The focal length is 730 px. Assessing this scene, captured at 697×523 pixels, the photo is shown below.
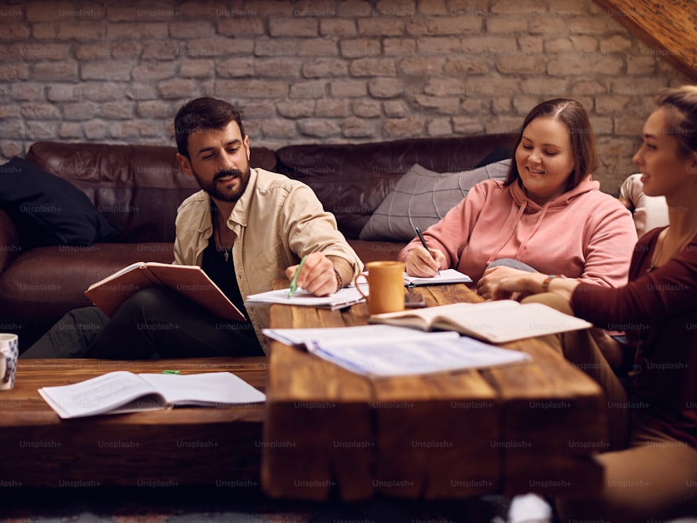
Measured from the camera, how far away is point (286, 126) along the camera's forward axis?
14.2 ft

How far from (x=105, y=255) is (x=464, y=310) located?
231cm

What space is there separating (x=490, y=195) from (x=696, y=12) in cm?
194

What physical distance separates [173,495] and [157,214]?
2.20m

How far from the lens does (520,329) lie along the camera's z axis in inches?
50.1

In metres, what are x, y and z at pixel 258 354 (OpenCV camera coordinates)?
(-0.27, 0.28, 2.16)

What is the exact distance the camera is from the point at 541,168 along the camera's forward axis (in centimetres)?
209

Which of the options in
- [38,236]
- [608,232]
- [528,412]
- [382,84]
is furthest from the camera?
[382,84]

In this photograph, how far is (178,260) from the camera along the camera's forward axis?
243cm

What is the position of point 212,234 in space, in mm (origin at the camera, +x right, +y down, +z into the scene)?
(-439, -86, 2365)

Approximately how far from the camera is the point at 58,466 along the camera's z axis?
161 cm

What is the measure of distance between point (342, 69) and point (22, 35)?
188 centimetres

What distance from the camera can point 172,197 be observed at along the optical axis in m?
3.82

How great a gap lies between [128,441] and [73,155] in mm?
2711

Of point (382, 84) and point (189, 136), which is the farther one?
point (382, 84)

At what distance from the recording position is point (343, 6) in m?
4.24

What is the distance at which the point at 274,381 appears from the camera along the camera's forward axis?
1034 mm

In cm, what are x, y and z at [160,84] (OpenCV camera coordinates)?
(-111, -105, 432)

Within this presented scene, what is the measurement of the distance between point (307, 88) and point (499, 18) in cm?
118

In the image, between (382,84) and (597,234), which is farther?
(382,84)

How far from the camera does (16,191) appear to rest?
133 inches

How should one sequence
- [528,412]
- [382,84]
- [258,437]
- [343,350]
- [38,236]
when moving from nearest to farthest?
[528,412], [343,350], [258,437], [38,236], [382,84]
